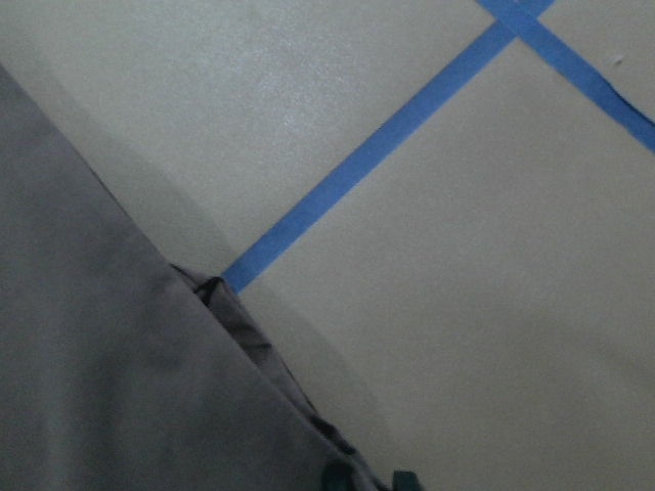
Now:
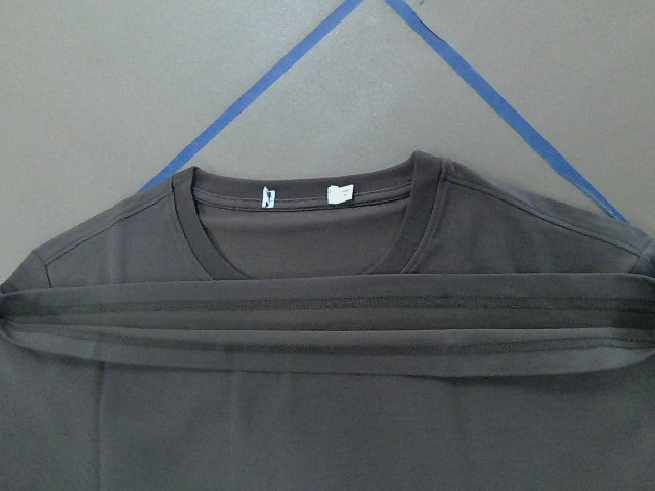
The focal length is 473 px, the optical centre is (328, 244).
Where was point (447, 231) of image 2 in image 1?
out of view
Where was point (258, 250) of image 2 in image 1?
out of view
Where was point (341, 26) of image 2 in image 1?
[451, 103]
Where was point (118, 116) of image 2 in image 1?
out of view
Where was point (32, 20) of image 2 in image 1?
out of view
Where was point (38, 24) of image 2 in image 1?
out of view
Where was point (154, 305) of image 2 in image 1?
out of view
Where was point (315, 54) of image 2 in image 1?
[403, 160]
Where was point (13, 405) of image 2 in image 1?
out of view
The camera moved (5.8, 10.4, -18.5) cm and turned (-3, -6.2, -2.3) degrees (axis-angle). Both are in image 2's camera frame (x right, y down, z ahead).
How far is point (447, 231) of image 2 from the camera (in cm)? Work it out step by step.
Same point in image 1: out of view, so can't triangulate
Depth by eye ≈ 31.9 cm
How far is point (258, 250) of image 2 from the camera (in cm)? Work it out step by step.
Same point in image 1: out of view, so can't triangulate
Depth by eye ≈ 34.6 cm
